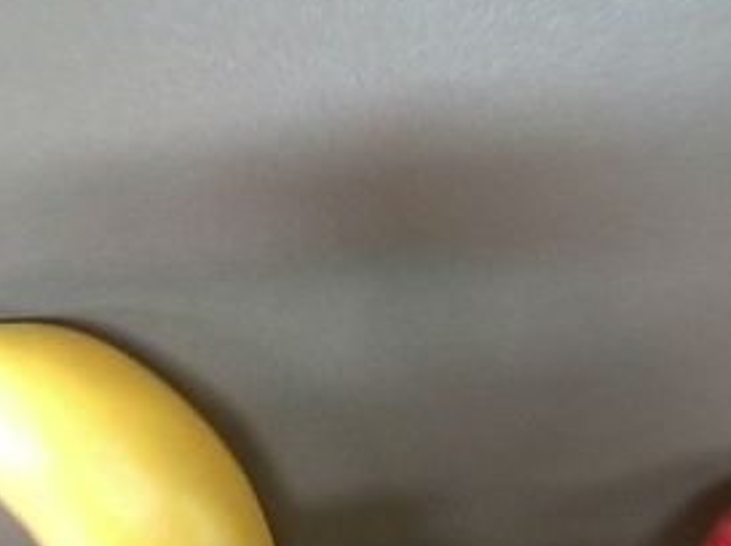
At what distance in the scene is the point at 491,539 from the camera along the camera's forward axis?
217 millimetres

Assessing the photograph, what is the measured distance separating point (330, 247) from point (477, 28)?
0.167ft

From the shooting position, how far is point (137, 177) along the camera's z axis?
209 millimetres

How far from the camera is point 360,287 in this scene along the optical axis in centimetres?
21.0

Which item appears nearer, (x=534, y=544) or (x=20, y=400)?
(x=20, y=400)

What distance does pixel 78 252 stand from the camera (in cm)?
21.3

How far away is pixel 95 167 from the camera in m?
0.21

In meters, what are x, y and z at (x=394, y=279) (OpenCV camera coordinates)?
(0.006, 0.002, 0.209)

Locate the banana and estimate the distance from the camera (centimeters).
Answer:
(156, 539), 18.9 centimeters

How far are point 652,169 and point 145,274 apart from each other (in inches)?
4.04

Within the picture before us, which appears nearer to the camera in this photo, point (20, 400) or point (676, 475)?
point (20, 400)

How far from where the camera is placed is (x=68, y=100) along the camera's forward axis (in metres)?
0.21

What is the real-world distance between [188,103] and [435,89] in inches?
1.90

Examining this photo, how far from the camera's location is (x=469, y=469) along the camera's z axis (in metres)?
0.21

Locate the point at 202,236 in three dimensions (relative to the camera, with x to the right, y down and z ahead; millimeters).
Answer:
(-33, -7, 211)

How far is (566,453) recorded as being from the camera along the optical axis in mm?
213

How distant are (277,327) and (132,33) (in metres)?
0.06
